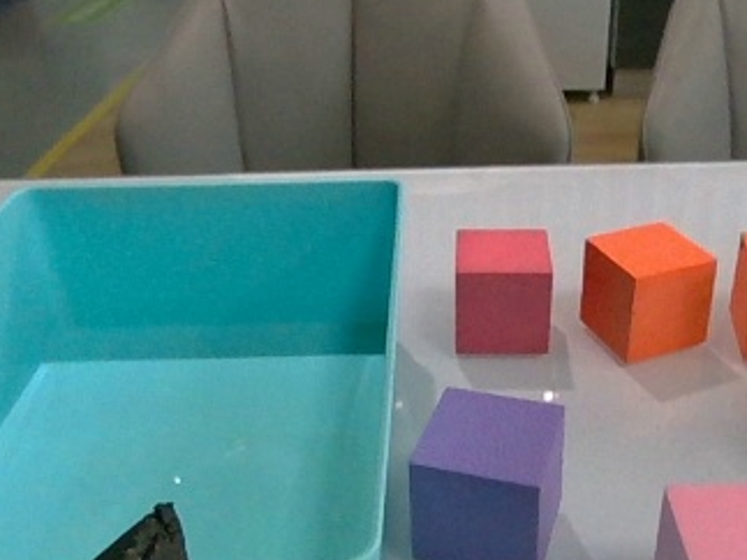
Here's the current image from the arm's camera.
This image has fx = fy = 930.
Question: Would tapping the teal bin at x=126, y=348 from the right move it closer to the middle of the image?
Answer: no

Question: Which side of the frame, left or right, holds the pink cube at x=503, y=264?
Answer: right

